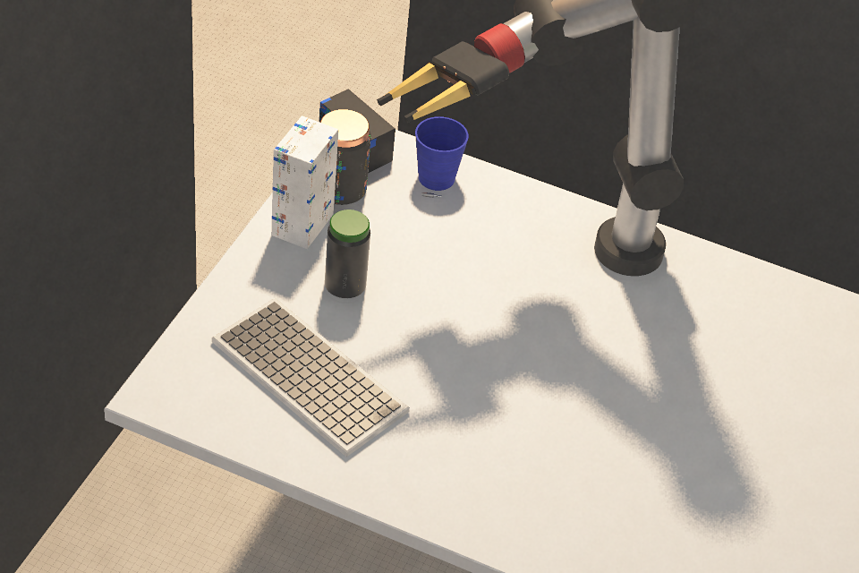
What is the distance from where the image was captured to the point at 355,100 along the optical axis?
2.953m

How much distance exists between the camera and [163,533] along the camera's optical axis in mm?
3292

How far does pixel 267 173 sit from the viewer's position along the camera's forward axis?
402.7cm

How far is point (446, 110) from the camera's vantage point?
341.1 centimetres

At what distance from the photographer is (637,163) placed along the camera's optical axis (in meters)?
2.676

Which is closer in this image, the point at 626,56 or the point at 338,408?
the point at 338,408

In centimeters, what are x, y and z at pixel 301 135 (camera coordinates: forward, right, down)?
(270.6, -20.3, -23.8)

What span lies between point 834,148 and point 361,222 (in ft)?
3.133

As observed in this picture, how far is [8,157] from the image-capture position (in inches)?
103.02

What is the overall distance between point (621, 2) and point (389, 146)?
60.5 cm

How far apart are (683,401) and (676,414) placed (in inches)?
1.13

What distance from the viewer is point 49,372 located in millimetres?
3033

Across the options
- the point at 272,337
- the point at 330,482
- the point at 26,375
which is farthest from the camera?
the point at 26,375

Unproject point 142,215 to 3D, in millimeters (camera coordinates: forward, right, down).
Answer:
(3172, -531, -132)

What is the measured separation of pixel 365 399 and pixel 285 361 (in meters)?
0.140

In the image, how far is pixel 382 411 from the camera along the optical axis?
2550 mm

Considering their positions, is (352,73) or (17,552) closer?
(17,552)
